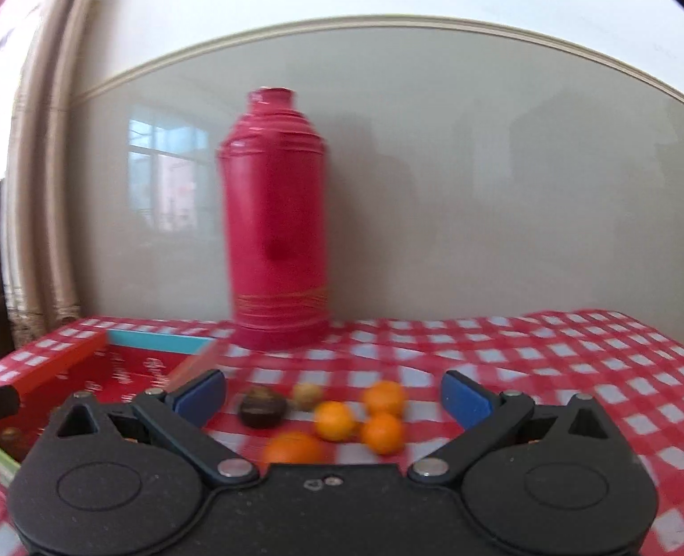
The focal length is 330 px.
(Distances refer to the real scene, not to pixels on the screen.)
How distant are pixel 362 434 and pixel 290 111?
1.279 ft

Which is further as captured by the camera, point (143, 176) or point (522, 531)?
point (143, 176)

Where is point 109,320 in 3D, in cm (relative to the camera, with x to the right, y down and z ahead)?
(-46.9, 8.0, 54.9)

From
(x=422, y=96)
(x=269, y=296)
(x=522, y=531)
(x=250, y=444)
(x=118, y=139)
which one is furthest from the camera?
(x=118, y=139)

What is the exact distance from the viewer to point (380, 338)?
454mm

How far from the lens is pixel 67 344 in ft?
1.359

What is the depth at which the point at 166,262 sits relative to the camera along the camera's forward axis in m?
0.585

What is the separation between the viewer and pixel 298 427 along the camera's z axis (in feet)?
0.870

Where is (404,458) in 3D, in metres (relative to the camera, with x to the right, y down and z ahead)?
(0.048, 0.134, 0.220)

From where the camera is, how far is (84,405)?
0.217ft

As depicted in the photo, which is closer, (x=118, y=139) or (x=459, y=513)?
(x=459, y=513)

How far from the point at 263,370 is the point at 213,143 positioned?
1.361ft

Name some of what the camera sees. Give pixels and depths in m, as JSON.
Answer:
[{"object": "box", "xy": [56, 371], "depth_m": 0.245}, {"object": "checked tablecloth", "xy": [542, 348], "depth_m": 0.385}]

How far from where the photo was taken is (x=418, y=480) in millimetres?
52

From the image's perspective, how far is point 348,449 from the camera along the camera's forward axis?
236mm

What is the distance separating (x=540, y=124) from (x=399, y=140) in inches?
10.68

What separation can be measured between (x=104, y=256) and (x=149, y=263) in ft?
0.460

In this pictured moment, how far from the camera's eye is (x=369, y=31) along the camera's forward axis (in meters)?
0.477
